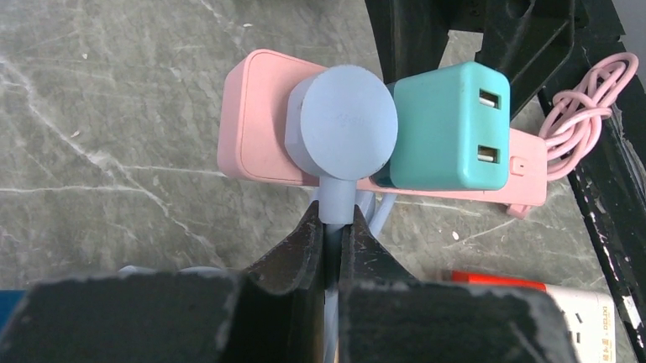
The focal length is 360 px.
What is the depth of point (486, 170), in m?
0.112
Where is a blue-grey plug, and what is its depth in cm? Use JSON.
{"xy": [345, 123], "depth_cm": 10.9}
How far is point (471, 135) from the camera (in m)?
0.110
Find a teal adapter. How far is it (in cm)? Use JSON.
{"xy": [444, 128], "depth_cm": 11.4}
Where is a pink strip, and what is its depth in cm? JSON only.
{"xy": [251, 120], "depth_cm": 11.6}
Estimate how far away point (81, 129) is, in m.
0.324
